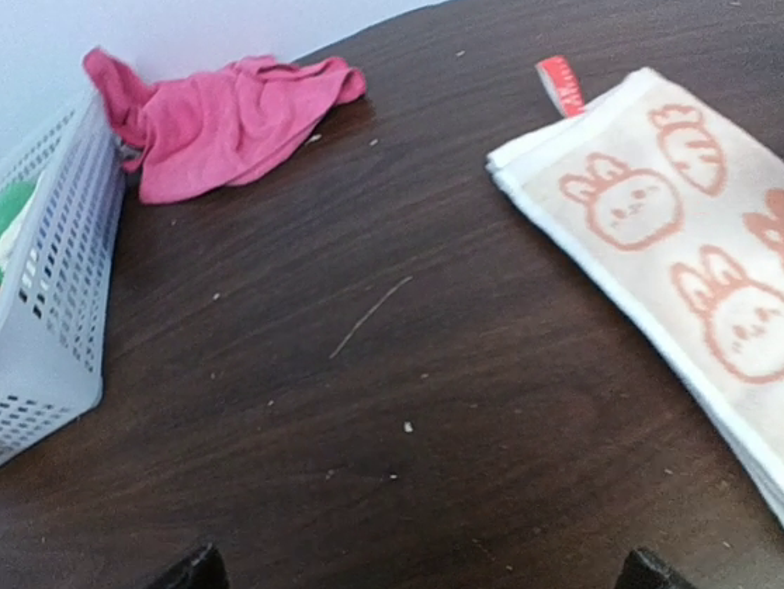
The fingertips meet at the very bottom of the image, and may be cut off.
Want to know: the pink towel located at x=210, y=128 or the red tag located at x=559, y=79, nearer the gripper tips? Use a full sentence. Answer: Among the pink towel located at x=210, y=128 and the red tag located at x=559, y=79, the end effector's fingertips are closer to the red tag.
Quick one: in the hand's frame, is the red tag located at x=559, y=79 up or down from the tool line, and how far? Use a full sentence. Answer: The gripper's vertical error to the red tag located at x=559, y=79, expressed in its own frame, is 125 millimetres up.
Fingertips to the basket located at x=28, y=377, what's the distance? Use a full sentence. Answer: The straight-line distance between the gripper tips and the basket located at x=28, y=377 is 237 millimetres.
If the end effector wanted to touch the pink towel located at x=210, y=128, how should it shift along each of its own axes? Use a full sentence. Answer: In the gripper's own frame, the offset from the fingertips to the pink towel located at x=210, y=128 is 178 millimetres left, 106 millimetres up and 323 millimetres forward.
